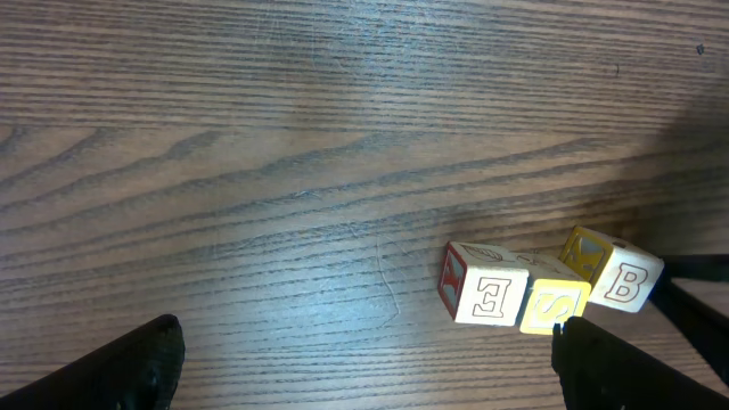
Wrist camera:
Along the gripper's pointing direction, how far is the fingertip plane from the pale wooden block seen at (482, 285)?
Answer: 6.5 centimeters
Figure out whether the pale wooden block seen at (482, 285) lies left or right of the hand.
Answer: right
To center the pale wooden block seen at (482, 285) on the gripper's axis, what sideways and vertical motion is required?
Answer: 5.4 centimeters right and 3.4 centimeters down
